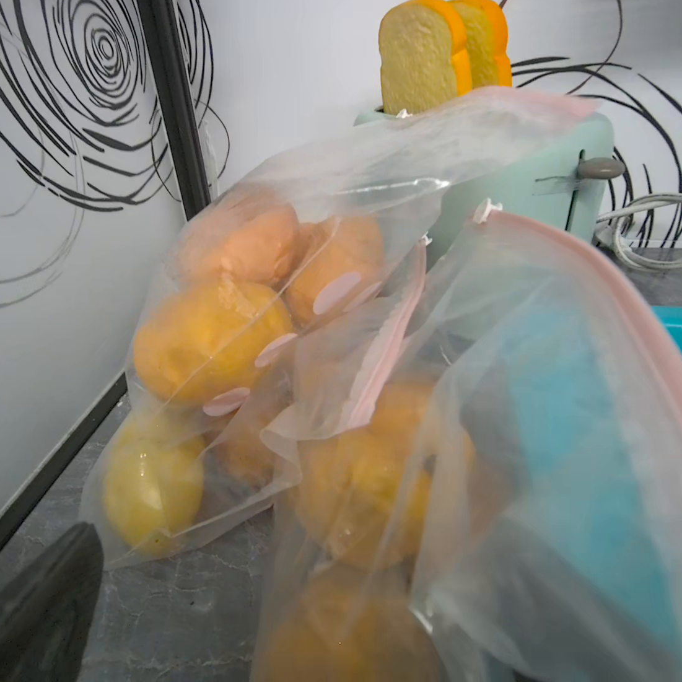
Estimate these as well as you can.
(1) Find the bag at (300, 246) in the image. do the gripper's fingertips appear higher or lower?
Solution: lower
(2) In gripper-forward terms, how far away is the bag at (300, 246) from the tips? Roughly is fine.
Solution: 18 cm
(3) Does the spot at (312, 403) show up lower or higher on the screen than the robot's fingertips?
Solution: higher
